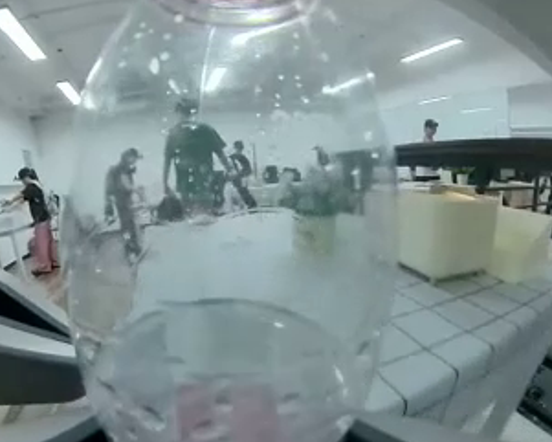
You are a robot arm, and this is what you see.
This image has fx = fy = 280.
Query: Estimate the distance between the camera and pixel (406, 213). (Unit: cm) Roughly is fine. Answer in JSON.
Result: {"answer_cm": 42}
Query: Estimate the distance between the camera and pixel (387, 365). (Unit: cm) Roughly is fine. Answer in JSON.
Result: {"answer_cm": 20}
Query: Estimate the distance between the camera and pixel (26, 310). (Unit: cm) Roughly is fine. Answer in JSON.
Result: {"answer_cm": 10}
Query: Estimate the distance between the camera and pixel (101, 37). (Unit: cm) Roughly is fine. Answer in JSON.
Result: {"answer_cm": 323}
Query: Estimate the distance between the camera and pixel (68, 63). (Unit: cm) Roughly is fine. Answer in JSON.
Result: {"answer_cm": 347}
Query: Estimate the distance between the camera and pixel (204, 299). (Unit: cm) Roughly is fine. Answer in JSON.
Result: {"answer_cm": 5}
Query: What's the camera depth reading for pixel (450, 110)? (Unit: cm) Roughly is fine. Answer in JSON.
Result: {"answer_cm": 436}
